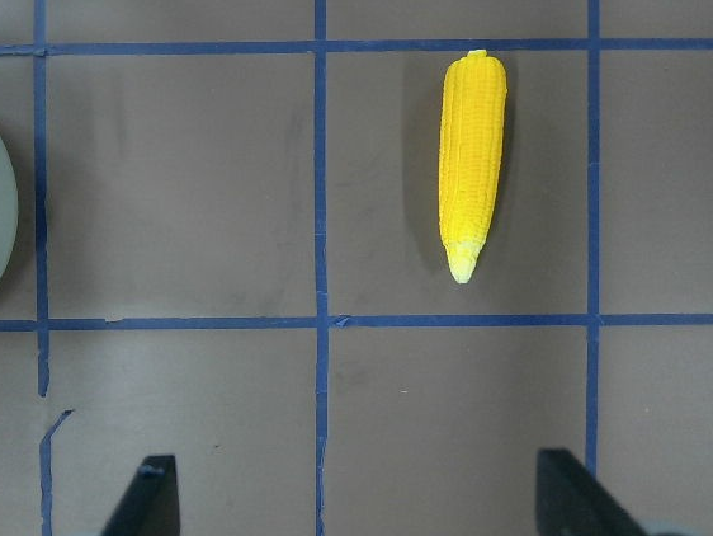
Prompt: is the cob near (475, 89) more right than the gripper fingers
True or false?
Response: true

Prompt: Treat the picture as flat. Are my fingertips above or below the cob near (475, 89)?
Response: below

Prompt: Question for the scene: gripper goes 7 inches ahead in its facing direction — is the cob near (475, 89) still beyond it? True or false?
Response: true

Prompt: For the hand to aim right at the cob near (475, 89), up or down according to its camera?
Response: up

